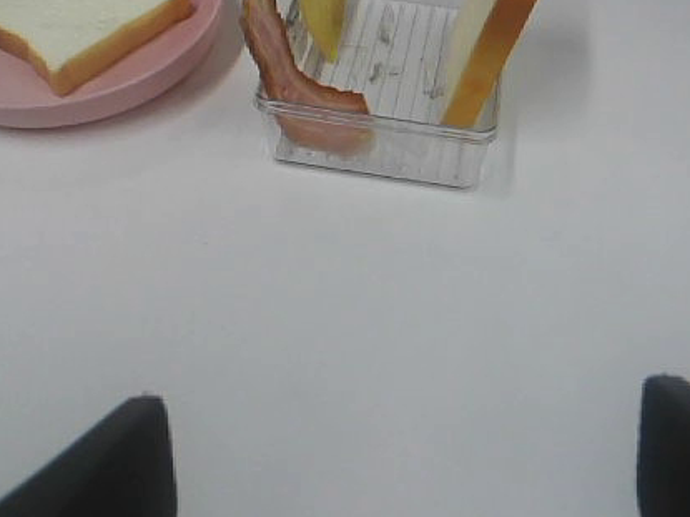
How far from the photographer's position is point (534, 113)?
1.675 feet

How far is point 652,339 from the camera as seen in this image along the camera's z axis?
409mm

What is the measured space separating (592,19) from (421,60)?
13.3 centimetres

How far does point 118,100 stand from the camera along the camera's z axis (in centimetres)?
48.0

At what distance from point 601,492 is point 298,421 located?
0.448ft

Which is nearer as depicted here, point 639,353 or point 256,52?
point 639,353

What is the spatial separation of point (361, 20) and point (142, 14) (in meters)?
0.144

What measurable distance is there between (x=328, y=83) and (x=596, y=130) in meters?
0.170

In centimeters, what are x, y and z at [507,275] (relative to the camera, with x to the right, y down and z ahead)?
(8.6, 0.9, 43.3)

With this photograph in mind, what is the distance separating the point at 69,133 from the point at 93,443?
422 millimetres

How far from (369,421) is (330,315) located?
6.1cm

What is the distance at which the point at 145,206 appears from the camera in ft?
1.508

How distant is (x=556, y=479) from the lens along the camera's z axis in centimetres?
36.5

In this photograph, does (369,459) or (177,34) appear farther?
(177,34)

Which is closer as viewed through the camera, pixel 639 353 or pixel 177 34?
pixel 639 353

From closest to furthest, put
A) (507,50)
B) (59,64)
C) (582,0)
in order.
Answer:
(507,50)
(59,64)
(582,0)

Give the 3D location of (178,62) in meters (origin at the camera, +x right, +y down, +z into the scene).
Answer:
(-0.098, -0.116, 0.494)

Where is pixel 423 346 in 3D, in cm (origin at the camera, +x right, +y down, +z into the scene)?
(3.8, 4.3, 40.6)

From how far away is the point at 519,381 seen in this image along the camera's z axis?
1.292 feet

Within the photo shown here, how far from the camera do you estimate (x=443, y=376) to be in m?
0.395

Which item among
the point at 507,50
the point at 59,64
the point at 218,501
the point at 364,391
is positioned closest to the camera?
the point at 218,501

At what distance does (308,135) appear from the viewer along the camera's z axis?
0.458 m

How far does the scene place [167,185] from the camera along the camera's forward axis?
47.0 cm
